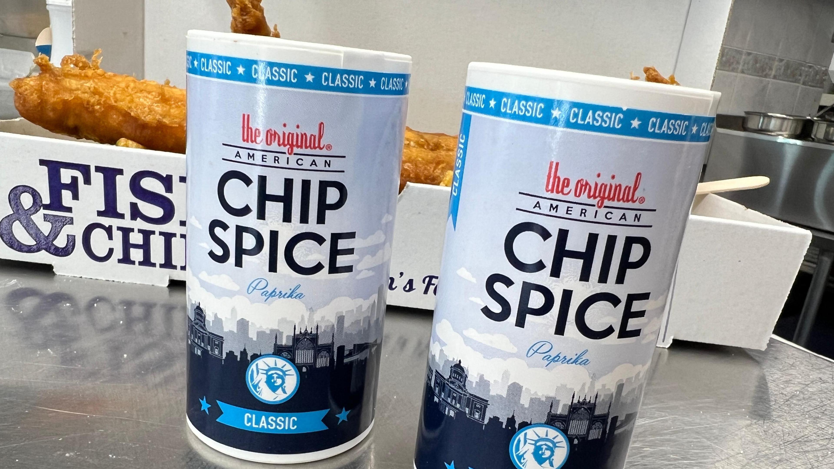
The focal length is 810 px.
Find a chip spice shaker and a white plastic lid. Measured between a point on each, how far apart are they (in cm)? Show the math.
Chip spice shaker: pixel (289, 241), depth ≈ 26.1 cm
White plastic lid: pixel (591, 89), depth ≈ 22.4 cm
Offset in the image plane ≈ 9.9 cm
Depth offset = 26.1 − 22.4 = 3.7 cm
Total distance = √(offset in the image plane² + depth offset²) = √(9.9² + 3.7²) = 10.6 cm
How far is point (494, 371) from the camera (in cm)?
24.9
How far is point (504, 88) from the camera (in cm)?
23.4
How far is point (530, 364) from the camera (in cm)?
24.4
